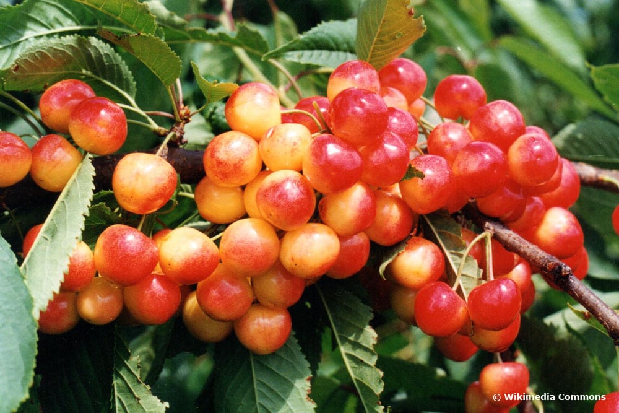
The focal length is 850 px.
**From this vantage point, how far off is the leaf at pixel (58, 236)? Answer in m.**
0.27

**camera to the cherry at pixel (143, 182) distance pls
Answer in m.**
0.27

**Straight-line distance, the leaf at pixel (58, 236) to the cherry at pixel (143, 182)? Answer in m.**
0.03

